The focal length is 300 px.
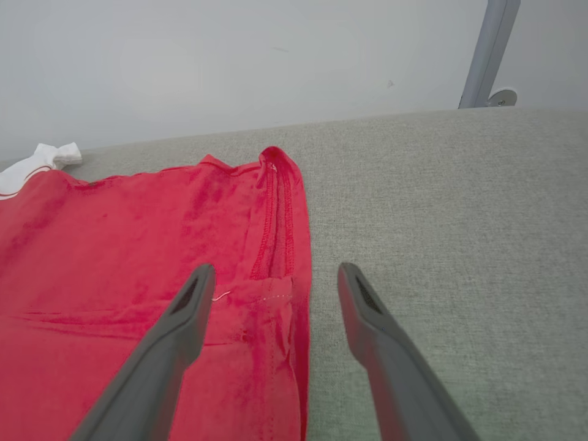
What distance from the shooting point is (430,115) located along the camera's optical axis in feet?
1.085

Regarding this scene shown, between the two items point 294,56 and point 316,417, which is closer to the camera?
point 316,417

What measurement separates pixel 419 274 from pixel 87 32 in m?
0.532

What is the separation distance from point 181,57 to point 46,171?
259 millimetres

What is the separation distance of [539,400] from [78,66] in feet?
2.081

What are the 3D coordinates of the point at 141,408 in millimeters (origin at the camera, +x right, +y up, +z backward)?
(-31, -38, -55)

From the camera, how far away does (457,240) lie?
0.204 m

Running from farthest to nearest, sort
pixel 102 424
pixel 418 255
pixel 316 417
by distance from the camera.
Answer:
1. pixel 418 255
2. pixel 316 417
3. pixel 102 424

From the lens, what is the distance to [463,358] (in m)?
0.153

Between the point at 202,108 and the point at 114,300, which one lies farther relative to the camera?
the point at 202,108

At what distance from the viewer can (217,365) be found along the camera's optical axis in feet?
0.507

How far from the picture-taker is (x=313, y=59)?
45.6cm

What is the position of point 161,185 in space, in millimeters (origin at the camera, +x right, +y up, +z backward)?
(-121, 32, -271)

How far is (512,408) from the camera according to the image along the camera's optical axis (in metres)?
0.137

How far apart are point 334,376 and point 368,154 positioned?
198 mm

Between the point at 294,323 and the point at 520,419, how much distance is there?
0.369 ft

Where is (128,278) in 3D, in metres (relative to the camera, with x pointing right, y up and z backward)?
(-0.118, -0.041, -0.206)

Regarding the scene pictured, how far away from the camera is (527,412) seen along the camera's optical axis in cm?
13.6

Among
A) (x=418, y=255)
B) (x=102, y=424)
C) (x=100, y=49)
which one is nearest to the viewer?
(x=102, y=424)

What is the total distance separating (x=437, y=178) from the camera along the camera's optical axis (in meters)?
0.250

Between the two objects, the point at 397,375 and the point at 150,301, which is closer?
the point at 397,375

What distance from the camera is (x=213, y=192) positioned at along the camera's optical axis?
0.255 m

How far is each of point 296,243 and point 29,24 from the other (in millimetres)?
518
